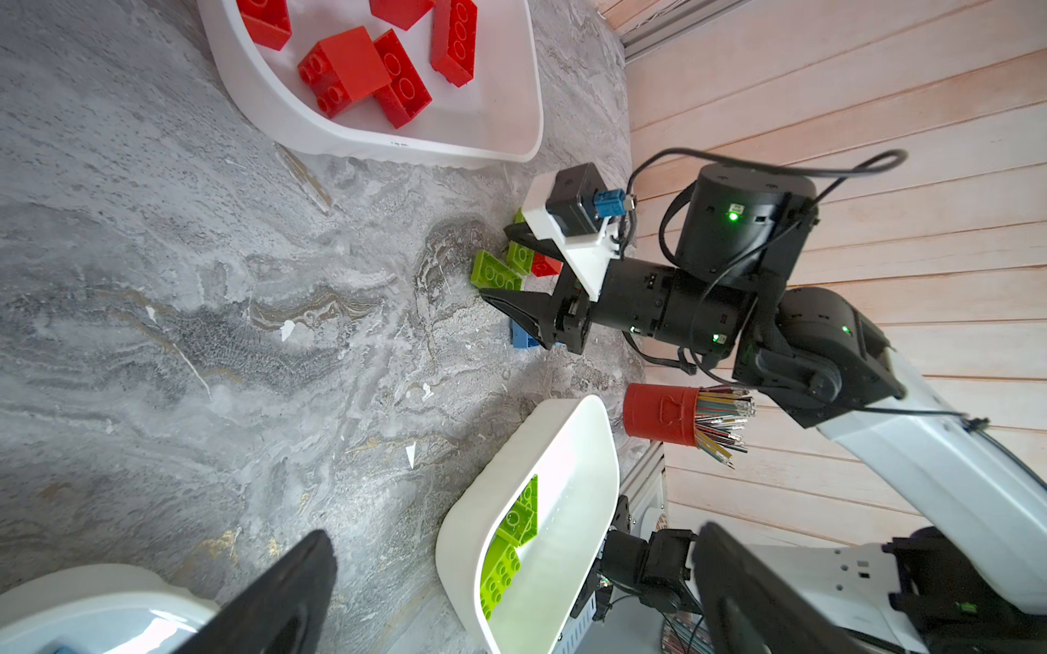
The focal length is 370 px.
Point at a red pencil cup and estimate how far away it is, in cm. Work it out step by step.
Pixel: (660, 407)
Edges: (623, 411), (695, 417)
Span in the image = √((695 - 623)² + (417 - 411)²) = 72 px
Actual span ≈ 11.3 cm
Depth = focal length · actual span / span in the image = 370 · 11.3 / 72 = 58.1 cm
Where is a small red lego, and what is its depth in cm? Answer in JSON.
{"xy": [452, 58], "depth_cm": 31.0}
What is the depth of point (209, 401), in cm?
20.2
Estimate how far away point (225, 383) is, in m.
0.208
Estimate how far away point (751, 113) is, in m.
0.611
